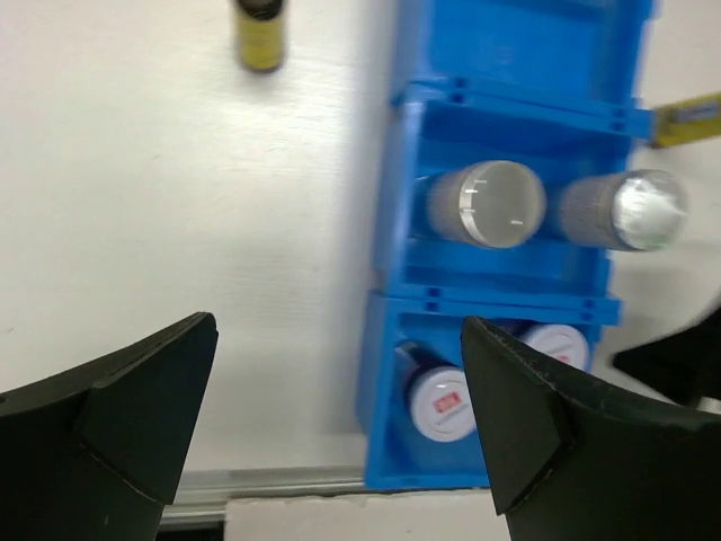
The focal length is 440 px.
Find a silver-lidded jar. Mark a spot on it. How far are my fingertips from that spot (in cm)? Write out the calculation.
Where the fingertips would meet: pixel (336, 324), depth ≈ 14.9 cm
Silver-lidded jar: pixel (489, 205), depth ≈ 28.5 cm
Forward = object depth - fingertip depth = 28.5 - 14.9 = 13.6 cm
Right of the fingertips ≈ 9.4 cm
Down from the fingertips ≈ -6.1 cm
Straight-line distance = sqrt(forward^2 + right^2 + down^2) = sqrt(13.6^2 + 9.4^2 + (-6.1)^2) = 17.6 cm
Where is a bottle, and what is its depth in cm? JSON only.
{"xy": [259, 17], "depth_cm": 28.9}
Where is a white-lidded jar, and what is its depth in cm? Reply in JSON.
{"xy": [561, 343], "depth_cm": 37.0}
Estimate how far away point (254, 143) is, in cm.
39.7
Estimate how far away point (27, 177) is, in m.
0.37
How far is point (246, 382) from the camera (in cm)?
42.4
